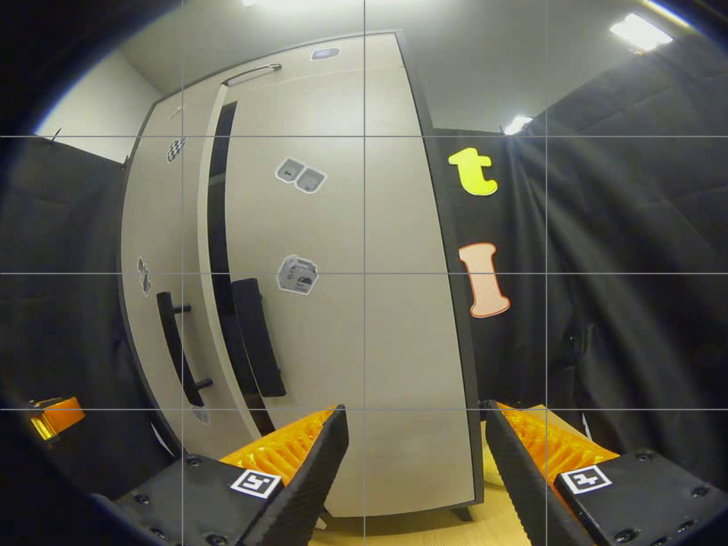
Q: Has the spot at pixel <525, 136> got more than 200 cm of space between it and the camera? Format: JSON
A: {"estimate": false}
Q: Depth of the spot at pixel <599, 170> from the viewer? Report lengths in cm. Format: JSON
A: {"estimate_cm": 66.6}
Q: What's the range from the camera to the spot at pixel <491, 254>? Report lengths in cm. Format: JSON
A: {"estimate_cm": 103.3}
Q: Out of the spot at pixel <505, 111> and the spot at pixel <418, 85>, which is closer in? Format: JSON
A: {"estimate": "spot at pixel <418, 85>"}
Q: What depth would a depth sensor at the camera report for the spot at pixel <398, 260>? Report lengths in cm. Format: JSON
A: {"estimate_cm": 29.9}
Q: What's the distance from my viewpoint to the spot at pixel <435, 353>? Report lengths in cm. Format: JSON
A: {"estimate_cm": 30.1}
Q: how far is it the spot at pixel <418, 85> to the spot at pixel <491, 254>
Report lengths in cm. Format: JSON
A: {"estimate_cm": 86.1}
